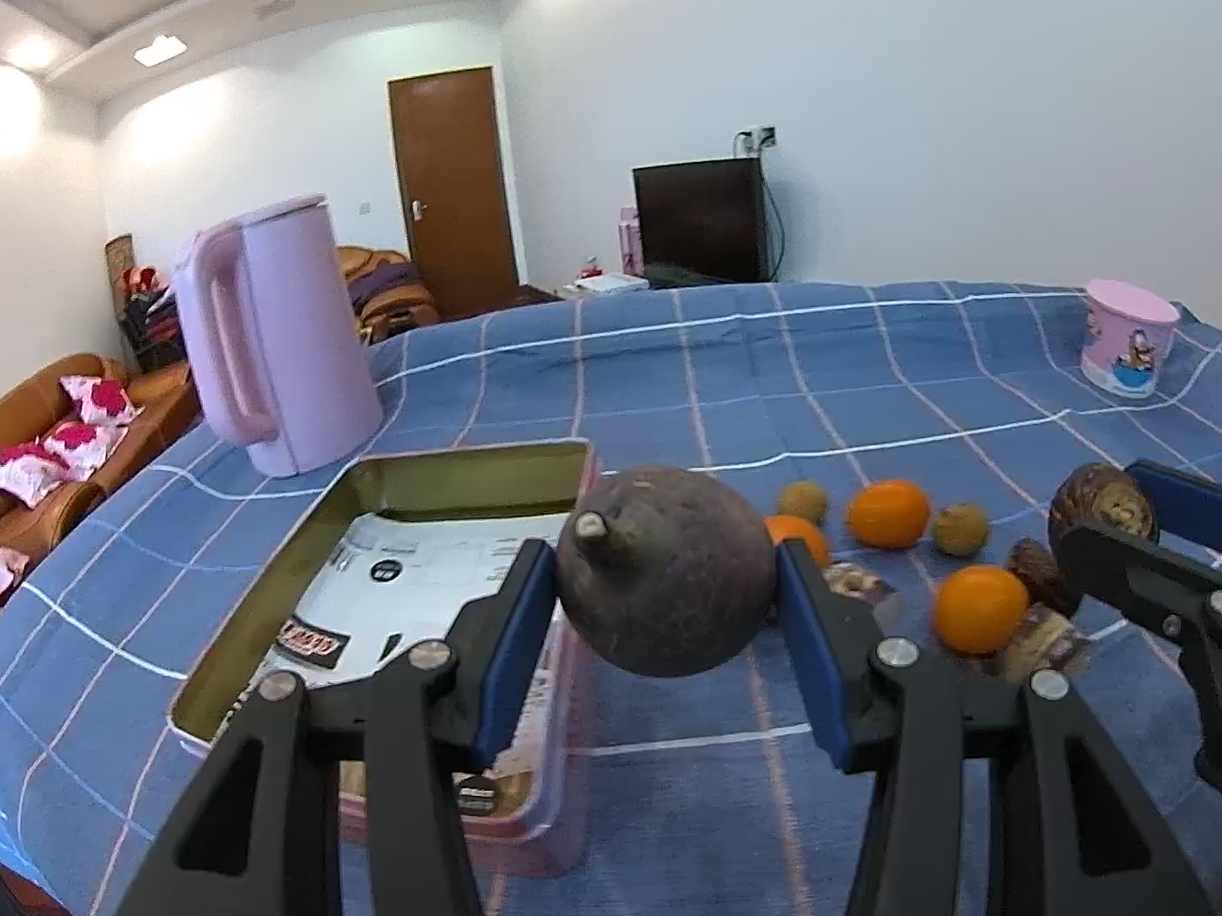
Is the dark brown fruit at (666, 573) narrow enough to fit between gripper fingers that open to 2 centimeters? Yes or no?

no

Would moving the pink tin box at (1113, 351) left or right bring it to the horizontal centre of the image?

left

Which direction, right or left, gets the dark brown fruit at (666, 573) over to the pink tin box at (1113, 351)?

right

